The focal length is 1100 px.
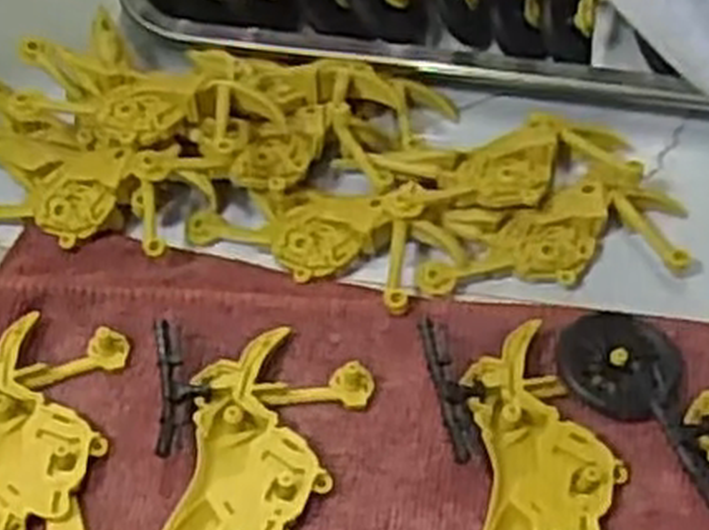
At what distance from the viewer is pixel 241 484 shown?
1.087ft

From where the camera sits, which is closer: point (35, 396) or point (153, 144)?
point (35, 396)

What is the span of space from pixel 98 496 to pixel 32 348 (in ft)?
0.203

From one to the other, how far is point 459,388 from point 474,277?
0.059 meters

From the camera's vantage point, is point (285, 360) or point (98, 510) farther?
point (285, 360)

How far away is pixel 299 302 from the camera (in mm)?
379

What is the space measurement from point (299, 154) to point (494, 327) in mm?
97

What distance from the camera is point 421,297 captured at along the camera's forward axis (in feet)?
1.270

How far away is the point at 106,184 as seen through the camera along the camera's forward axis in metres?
0.394

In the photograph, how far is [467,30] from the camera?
0.453 m

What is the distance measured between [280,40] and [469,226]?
111 millimetres

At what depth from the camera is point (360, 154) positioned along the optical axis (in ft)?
1.353

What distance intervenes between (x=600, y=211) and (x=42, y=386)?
20.6 centimetres

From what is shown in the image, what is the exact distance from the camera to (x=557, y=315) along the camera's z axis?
0.381 meters

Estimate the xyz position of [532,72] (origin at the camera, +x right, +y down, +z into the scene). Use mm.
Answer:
(67, -73, 435)

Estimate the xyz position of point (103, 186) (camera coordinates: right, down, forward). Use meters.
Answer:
(-0.091, -0.029, 0.396)

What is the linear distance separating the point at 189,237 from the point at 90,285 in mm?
46

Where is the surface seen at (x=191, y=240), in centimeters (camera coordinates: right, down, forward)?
(-6.1, -0.9, 40.7)

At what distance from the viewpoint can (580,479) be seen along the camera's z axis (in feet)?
1.097

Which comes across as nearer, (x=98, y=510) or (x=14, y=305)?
(x=98, y=510)

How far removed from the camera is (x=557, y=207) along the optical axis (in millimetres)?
405
